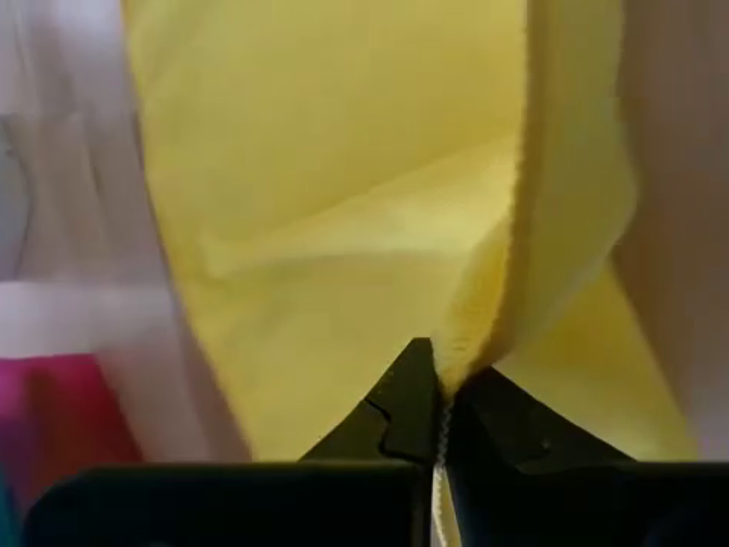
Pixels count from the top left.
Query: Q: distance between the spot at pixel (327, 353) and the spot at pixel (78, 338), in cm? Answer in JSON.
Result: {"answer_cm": 19.7}
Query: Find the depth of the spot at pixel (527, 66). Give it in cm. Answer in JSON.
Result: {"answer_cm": 16.7}
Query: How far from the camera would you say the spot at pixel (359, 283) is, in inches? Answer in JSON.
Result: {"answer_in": 8.3}
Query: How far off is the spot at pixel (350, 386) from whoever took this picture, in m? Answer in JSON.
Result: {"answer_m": 0.220}
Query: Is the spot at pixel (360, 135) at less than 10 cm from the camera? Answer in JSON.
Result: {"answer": false}
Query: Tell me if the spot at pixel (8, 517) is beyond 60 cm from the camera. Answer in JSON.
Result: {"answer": false}
